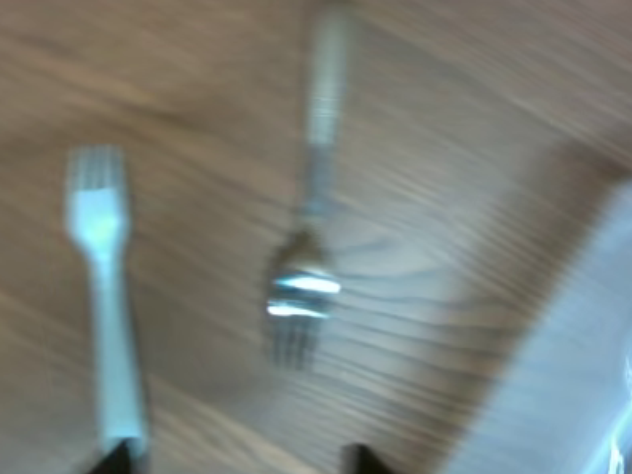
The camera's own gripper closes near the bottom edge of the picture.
(1) What's the straight-line gap from fingertip to the metal fork at (302, 280)? In inches, please. Reply in plain English.
Solution: 6.9 inches away.
